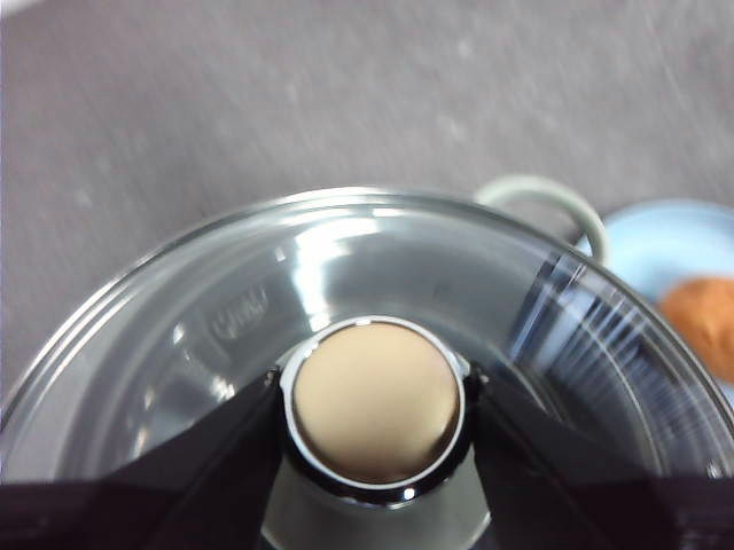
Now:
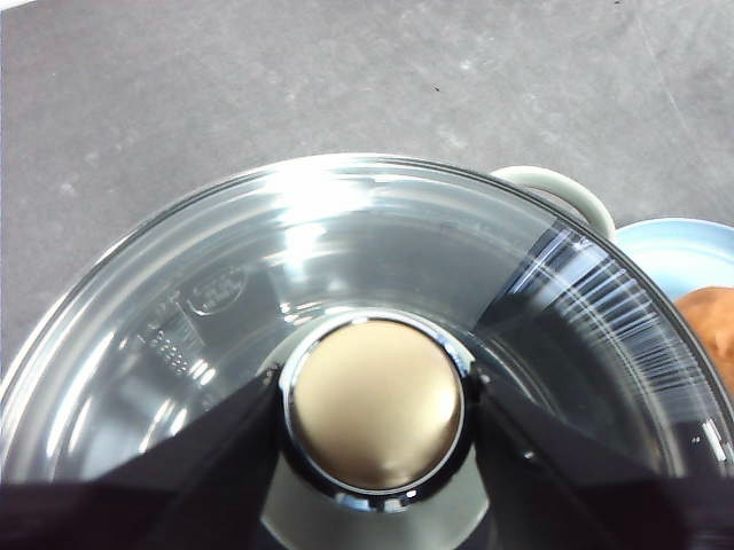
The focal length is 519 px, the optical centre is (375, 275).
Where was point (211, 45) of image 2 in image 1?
[209, 41]
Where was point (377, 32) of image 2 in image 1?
[374, 17]
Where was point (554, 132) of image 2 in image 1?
[553, 115]
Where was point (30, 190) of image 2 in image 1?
[49, 203]
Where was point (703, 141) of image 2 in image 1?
[701, 117]
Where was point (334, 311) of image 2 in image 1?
hidden
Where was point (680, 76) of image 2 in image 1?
[679, 48]
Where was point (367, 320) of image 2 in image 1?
moved
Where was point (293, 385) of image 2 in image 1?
moved
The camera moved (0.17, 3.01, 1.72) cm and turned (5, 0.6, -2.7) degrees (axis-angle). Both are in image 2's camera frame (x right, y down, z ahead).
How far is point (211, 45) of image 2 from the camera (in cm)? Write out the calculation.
Same point in image 1: (209, 41)
Lens distortion: small
Without the rotation = (209, 41) rotated by (-5, -0.6, 2.7) degrees = (219, 86)
Parallax in y = 86 − 45 = 41 px
Pixels from centre = 86 − 275 = -189 px
Depth = (focal length × move down − pixels from centre × move ahead) / parallax = (519 × 3.01 − (-189) × 1.72) / 41 = (1562.19 − (-325.08)) / 41 = 1887.27 / 41 = 46.0 cm
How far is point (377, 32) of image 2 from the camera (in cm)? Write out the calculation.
Same point in image 1: (374, 17)
Lens distortion: small
Without the rotation = (374, 17) rotated by (-5, -0.6, 2.7) degrees = (379, 71)
Parallax in y = 71 − 32 = 39 px
Pixels from centre = 71 − 275 = -204 px
Depth = (focal length × move down − pixels from centre × move ahead) / parallax = (519 × 3.01 − (-204) × 1.72) / 39 = (1562.19 − (-350.88)) / 39 = 1913.07 / 39 = 49.1 cm
